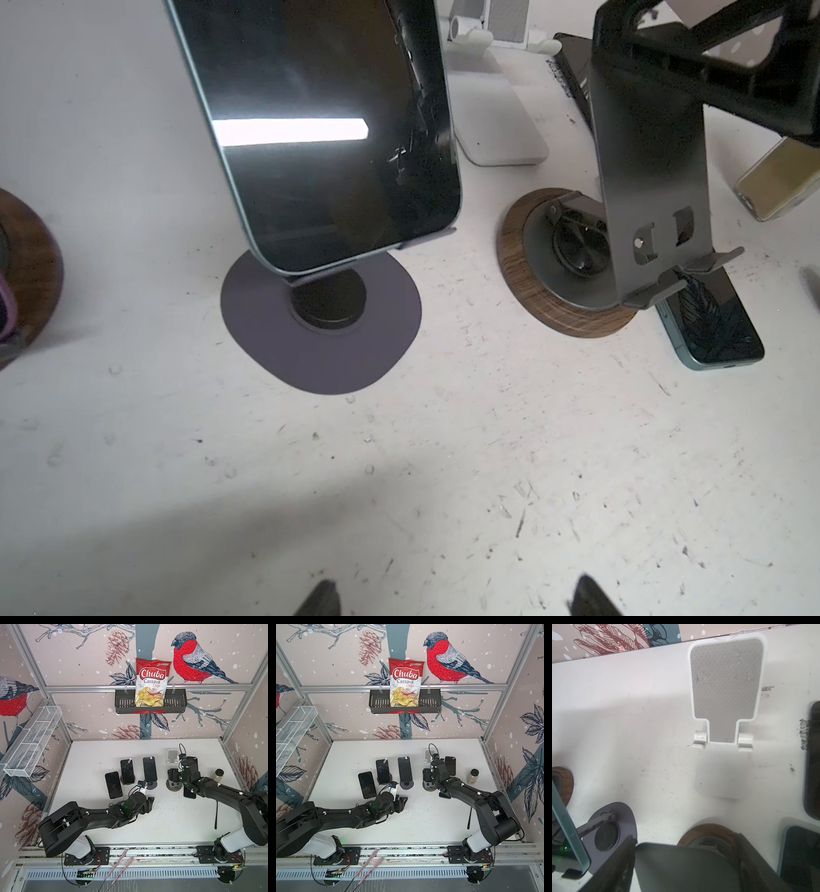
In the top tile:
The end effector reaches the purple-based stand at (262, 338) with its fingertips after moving 8.0 cm left, 1.7 cm up and 9.6 cm forward.
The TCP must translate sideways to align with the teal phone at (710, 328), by 16.5 cm right.
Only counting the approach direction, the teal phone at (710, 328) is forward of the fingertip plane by 18.2 cm.
